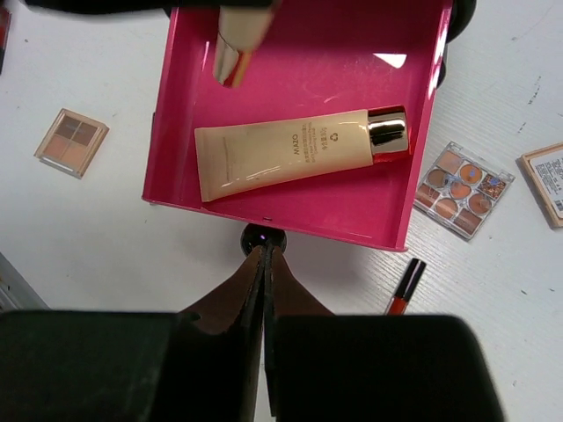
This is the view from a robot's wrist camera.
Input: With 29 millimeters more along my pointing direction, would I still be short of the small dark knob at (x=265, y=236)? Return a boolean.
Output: True
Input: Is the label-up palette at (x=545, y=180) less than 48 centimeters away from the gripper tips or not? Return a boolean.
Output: True
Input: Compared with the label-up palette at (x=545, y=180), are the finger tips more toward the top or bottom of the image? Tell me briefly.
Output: The finger tips are nearer the bottom of the image than the label-up palette at (x=545, y=180).
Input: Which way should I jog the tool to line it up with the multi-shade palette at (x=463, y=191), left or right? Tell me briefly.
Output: For alignment with the multi-shade palette at (x=463, y=191), the direction of travel is right.
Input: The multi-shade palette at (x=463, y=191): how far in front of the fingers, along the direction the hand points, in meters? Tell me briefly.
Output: To be level with the multi-shade palette at (x=463, y=191), the gripper must still advance 0.137 meters.
